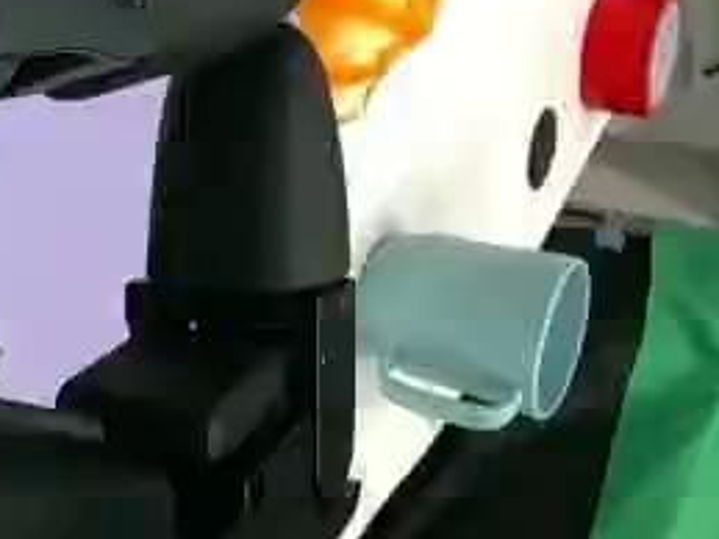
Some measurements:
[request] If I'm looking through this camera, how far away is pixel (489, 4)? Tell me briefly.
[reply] Measured from the camera, pixel (489, 4) is 62.4 cm away.
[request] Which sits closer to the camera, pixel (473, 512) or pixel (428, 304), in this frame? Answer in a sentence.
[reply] In this photo, of pixel (473, 512) and pixel (428, 304), the one closer to the camera is pixel (428, 304).
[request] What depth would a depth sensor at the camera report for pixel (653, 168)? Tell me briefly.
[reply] From the lens, pixel (653, 168) is about 248.1 cm away.
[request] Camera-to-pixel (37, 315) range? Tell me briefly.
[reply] The depth at pixel (37, 315) is 32.1 cm.
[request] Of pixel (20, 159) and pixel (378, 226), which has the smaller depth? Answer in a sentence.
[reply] Of pixel (20, 159) and pixel (378, 226), the shallower in depth is pixel (20, 159).
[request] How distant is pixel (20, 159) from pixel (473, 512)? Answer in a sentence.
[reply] The real-world distance between pixel (473, 512) and pixel (20, 159) is approximately 83.4 cm.
